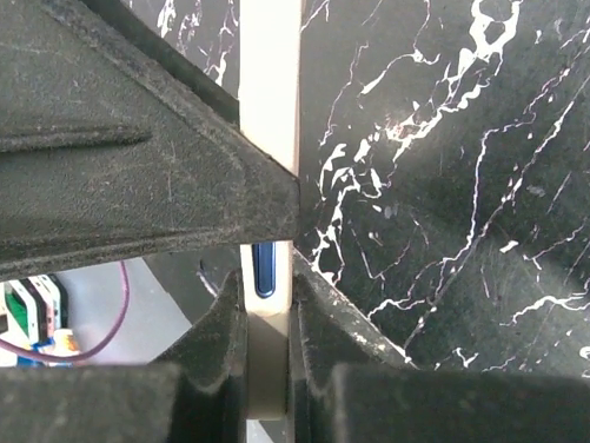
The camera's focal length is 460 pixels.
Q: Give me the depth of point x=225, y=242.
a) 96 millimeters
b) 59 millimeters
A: a
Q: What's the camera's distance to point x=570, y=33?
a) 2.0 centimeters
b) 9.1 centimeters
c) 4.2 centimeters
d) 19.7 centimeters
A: d
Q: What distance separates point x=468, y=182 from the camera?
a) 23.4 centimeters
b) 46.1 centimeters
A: a
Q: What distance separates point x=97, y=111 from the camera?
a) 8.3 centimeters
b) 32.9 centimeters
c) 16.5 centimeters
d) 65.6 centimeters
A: a
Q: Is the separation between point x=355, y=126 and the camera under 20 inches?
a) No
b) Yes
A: b
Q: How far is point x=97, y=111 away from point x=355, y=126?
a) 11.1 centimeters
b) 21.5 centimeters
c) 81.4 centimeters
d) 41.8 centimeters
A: b
